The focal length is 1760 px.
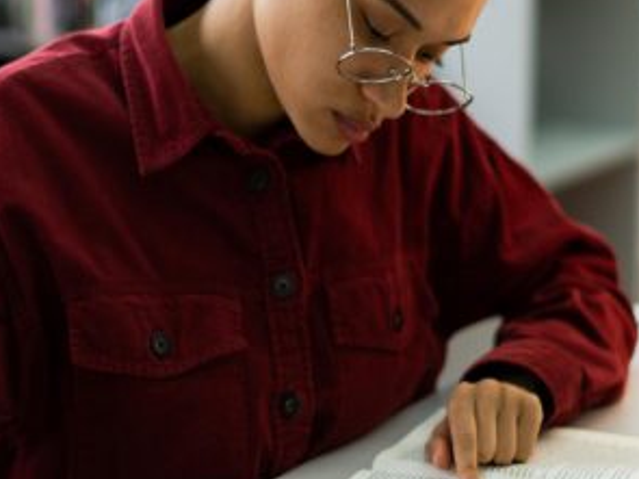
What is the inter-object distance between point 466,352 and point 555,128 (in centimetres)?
151

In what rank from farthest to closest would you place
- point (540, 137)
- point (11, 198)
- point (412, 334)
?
point (540, 137) > point (412, 334) > point (11, 198)

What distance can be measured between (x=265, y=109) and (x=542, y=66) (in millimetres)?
2264

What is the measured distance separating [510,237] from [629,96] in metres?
1.95

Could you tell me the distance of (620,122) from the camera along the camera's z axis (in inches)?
143

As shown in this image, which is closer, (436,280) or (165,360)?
(165,360)

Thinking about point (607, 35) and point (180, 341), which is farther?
point (607, 35)

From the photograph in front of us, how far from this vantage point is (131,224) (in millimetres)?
1451

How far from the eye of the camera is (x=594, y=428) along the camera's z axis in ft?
5.15

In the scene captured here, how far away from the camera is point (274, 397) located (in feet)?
4.90

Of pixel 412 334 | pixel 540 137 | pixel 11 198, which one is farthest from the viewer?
pixel 540 137

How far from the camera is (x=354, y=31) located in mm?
1340

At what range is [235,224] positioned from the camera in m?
1.49

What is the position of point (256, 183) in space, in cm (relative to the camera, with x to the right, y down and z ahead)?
(-5, -5, 150)

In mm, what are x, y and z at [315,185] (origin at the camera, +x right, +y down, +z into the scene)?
(-4, -48, 1555)

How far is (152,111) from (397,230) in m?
0.30

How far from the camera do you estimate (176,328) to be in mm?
1450

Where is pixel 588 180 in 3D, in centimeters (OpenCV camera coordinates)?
(57, -12, 369)

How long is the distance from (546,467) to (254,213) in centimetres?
32

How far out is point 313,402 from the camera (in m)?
1.51

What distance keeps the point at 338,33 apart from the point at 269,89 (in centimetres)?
17

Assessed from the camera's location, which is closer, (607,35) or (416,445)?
(416,445)

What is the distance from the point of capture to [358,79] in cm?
136
